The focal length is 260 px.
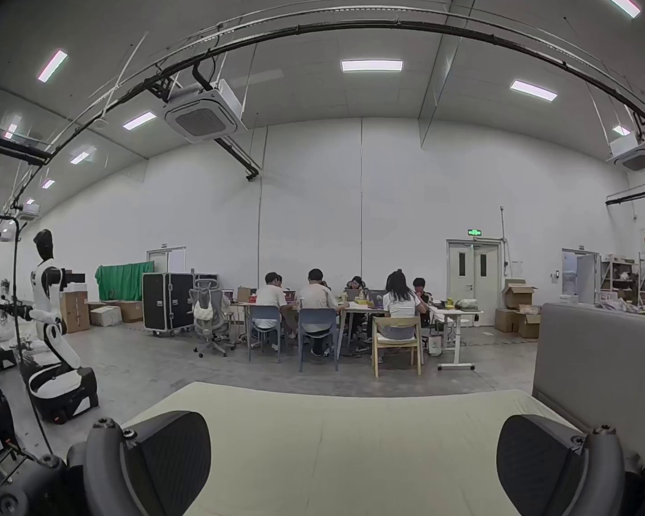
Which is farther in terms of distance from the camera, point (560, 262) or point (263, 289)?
point (560, 262)

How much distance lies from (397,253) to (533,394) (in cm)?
509.6

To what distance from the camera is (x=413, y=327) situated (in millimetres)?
2818

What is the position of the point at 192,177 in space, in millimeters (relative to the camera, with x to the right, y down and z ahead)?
(-4018, -2531, 7141)

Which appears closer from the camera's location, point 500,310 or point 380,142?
point 500,310

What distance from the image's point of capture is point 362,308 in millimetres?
3509

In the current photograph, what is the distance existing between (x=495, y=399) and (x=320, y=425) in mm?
907

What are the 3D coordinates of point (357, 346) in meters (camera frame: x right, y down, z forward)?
(0.578, 1.495, 4.112)

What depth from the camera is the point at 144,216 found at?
7411 mm

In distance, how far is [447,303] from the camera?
3.066 m

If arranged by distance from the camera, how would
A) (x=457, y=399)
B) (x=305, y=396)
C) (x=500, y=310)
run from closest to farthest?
(x=457, y=399), (x=305, y=396), (x=500, y=310)

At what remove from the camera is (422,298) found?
4.008m

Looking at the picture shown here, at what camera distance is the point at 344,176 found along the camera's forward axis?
6312mm

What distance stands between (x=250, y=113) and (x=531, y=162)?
7.896m

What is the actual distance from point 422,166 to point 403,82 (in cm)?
217.6

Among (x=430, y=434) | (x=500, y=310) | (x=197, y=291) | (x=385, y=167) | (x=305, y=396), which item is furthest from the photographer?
(x=385, y=167)

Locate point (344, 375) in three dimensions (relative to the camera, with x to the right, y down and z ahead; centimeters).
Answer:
(24.2, 139.7, 283.8)

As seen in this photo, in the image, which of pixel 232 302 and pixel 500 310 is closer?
pixel 232 302

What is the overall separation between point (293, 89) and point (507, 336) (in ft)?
23.969

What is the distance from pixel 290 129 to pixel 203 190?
3.029 metres

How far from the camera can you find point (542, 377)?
884 mm

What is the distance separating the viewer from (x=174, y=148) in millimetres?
7390

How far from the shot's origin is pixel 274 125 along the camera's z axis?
22.356 feet
